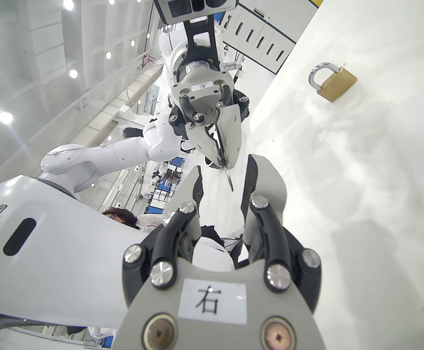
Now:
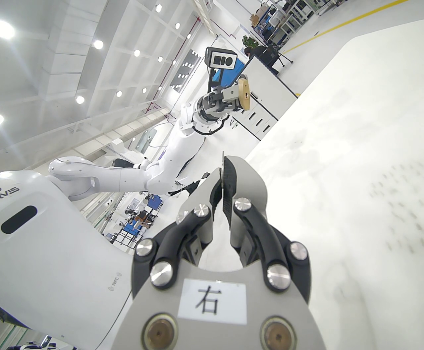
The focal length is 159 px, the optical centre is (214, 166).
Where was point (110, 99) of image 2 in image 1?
[102, 64]
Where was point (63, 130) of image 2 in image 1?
[70, 111]
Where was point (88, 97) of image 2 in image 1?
[80, 68]
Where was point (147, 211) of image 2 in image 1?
[172, 169]
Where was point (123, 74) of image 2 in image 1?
[105, 30]
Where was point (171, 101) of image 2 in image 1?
[164, 48]
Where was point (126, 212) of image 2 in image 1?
[153, 174]
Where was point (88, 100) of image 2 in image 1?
[82, 72]
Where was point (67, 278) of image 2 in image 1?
[93, 274]
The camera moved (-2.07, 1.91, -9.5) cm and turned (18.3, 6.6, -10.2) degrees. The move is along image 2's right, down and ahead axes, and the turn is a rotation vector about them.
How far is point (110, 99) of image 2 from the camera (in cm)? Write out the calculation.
Same point in image 1: (102, 64)
Lens distortion: too large to triangulate
Depth ≈ 468.3 cm
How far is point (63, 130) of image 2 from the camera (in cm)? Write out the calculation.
Same point in image 1: (70, 111)
Lens distortion: too large to triangulate
Depth ≈ 387.2 cm
